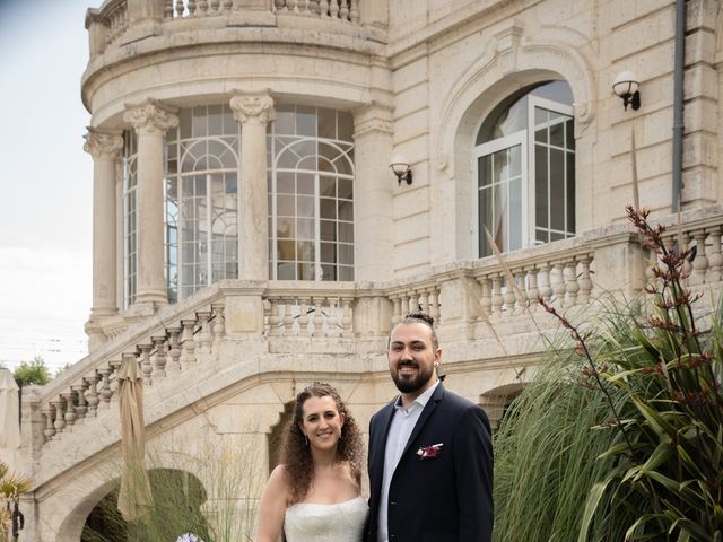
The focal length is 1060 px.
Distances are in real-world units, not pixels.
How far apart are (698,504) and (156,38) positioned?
11.1 meters

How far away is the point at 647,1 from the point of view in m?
10.6

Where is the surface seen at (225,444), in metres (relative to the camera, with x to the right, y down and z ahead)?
(-1.17, 1.49, 9.13)

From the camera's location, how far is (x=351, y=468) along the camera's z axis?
4.09 metres

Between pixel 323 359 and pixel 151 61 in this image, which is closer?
pixel 323 359

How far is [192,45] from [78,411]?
5.00 m

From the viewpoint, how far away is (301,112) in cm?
1412

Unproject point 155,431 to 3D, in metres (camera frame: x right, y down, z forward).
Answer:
(-1.97, 1.54, 10.18)

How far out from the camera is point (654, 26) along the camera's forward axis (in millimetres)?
10500

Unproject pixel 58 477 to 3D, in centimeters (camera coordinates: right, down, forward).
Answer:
(-311, 212, 1093)

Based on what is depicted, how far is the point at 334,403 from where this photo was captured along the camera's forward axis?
405 cm

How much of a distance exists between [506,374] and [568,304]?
91cm

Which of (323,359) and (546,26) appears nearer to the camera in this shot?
(323,359)

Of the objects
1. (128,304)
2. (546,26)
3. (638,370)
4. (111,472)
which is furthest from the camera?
(128,304)

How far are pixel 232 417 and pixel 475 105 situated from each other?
5.23 metres

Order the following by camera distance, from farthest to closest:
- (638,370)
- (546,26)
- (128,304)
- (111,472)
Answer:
(128,304), (546,26), (111,472), (638,370)

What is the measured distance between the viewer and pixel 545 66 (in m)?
11.9

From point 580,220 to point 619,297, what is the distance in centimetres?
366

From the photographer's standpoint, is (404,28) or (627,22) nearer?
(627,22)

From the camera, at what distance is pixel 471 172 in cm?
1323

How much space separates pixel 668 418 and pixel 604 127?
723cm

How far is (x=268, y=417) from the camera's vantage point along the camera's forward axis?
9.82 metres

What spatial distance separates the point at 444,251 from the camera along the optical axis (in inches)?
511
